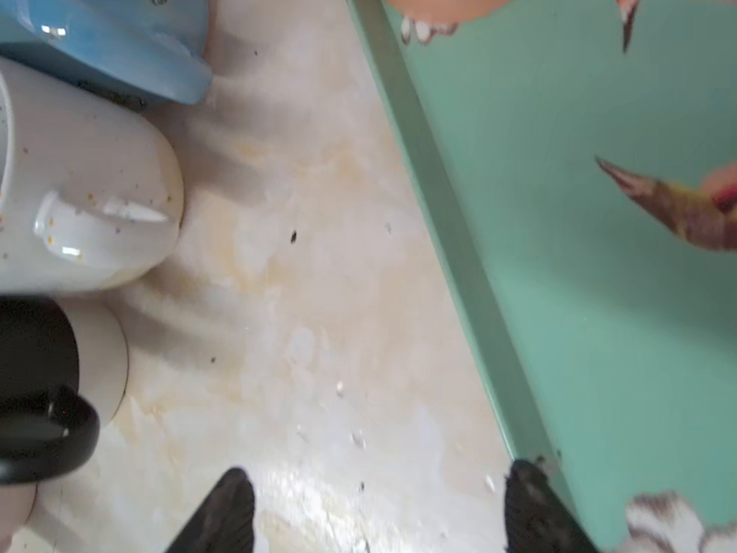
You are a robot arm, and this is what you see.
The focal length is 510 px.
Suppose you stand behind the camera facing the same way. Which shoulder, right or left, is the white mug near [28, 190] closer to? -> left
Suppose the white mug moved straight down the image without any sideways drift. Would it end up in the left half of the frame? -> yes
